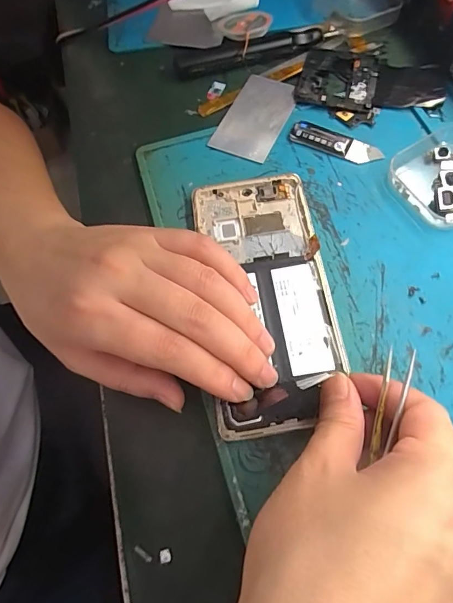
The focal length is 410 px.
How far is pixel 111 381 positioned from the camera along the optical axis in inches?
8.77

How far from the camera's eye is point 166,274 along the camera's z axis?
20.9cm

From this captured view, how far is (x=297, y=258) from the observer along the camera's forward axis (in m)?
0.252

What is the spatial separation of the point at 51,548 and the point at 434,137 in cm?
49.2

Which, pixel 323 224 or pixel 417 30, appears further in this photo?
pixel 417 30

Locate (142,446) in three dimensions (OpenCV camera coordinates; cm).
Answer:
(-5.1, 8.9, 26.3)

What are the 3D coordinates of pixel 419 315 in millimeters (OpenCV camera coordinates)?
(114, 8, 239)

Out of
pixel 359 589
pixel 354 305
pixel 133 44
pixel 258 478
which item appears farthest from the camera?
pixel 133 44

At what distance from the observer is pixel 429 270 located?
24.8 centimetres

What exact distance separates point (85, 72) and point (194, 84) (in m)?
0.096

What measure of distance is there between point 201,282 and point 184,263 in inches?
0.60

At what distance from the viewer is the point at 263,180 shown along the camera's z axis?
277 millimetres

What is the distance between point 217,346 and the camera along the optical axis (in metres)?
0.202

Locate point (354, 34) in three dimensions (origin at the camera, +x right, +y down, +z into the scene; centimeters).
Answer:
(10.6, -22.1, 32.6)

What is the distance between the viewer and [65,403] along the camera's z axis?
1.425 feet

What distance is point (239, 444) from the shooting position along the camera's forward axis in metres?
0.221

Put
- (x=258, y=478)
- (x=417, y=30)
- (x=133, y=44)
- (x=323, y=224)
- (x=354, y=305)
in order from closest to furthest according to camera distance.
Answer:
(x=258, y=478)
(x=354, y=305)
(x=323, y=224)
(x=417, y=30)
(x=133, y=44)

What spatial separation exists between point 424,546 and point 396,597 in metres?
0.017

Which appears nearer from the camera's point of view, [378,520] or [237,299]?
[378,520]

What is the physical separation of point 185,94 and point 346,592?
331 millimetres

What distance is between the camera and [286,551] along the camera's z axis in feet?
0.441

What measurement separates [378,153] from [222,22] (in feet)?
0.615

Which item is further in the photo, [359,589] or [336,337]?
[336,337]
